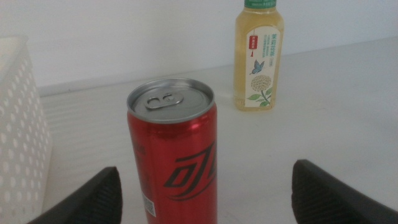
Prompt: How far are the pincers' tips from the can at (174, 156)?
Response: 1.9in

